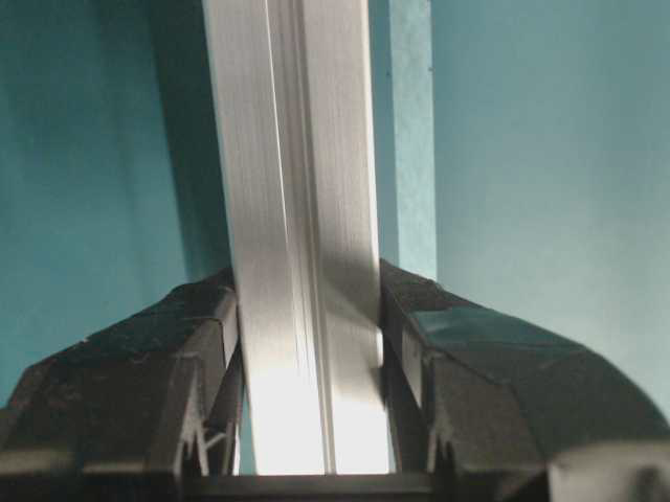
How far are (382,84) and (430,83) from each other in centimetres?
1.4

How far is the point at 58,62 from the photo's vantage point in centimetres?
19.6

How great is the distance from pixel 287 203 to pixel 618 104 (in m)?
0.12

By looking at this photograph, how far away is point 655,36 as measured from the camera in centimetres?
19.3

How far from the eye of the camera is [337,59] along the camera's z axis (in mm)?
124

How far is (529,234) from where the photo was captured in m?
0.21

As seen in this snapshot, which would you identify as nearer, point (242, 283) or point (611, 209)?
point (242, 283)

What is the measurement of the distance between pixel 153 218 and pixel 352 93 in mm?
104

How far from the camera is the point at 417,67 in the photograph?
19.5cm

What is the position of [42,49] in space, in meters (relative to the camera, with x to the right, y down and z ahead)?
(-0.083, -0.058, 0.196)

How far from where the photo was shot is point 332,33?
0.12m

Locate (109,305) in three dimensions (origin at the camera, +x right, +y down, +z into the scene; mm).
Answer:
(-70, 19, 218)

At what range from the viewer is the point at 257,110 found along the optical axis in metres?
0.13

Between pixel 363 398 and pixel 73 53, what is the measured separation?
0.13m

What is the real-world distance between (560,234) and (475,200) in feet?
0.10

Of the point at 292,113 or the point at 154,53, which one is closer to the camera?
the point at 292,113

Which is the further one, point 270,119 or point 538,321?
point 538,321

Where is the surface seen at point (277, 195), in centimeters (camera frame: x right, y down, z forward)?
(-0.9, -1.0, 13.0)

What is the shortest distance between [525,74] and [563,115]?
0.02m

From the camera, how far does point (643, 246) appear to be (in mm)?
212

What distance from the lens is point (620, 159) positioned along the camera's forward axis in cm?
20.4
